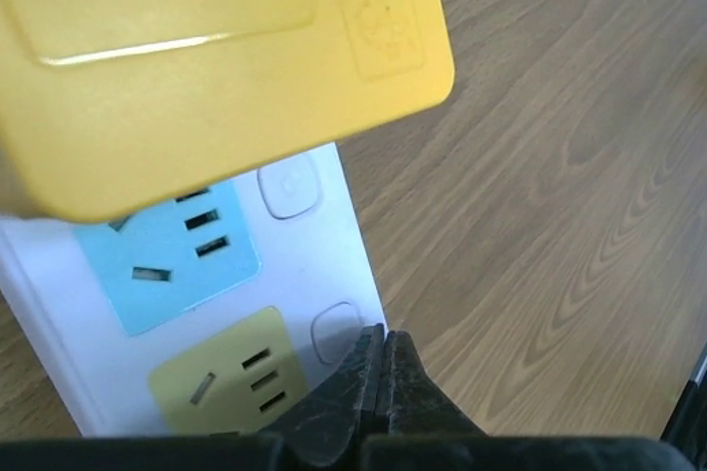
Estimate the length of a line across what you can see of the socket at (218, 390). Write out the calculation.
True span ≈ 3.3 cm
Edges: (164, 418), (296, 352)
Span in pixels = √((296 - 164)² + (418 - 352)²) = 148 px
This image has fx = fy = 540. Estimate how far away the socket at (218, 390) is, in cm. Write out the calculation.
Distance = focal length × true span / span in pixels = 540 × 3.3 / 148 = 12.0 cm
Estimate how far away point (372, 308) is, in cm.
15.2
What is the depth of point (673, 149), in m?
0.379
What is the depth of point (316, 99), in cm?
6.5
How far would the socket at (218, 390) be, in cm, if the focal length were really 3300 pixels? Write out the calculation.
Distance = focal length × true span / span in pixels = 3300 × 3.3 / 148 = 73.6 cm
